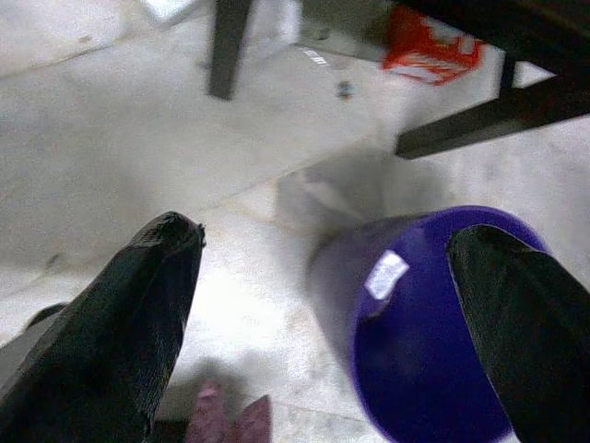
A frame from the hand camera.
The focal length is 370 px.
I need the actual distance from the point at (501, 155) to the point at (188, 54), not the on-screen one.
630 millimetres.
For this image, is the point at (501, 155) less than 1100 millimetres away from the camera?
Yes.
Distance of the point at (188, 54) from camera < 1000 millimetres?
Yes.
